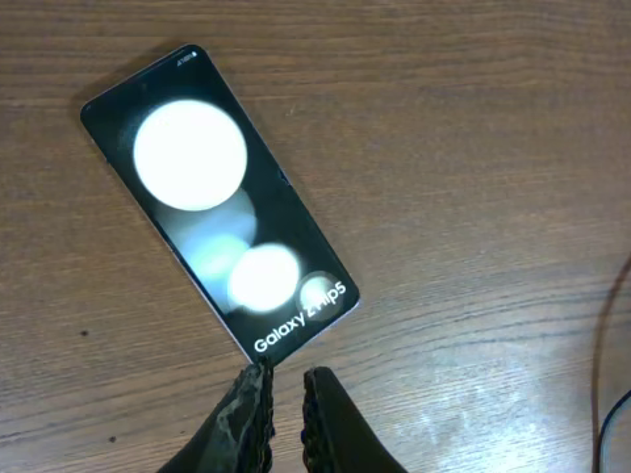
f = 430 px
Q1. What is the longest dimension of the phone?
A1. 6.4 in

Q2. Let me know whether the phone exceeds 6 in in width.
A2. no

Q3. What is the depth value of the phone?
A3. 8.4 in

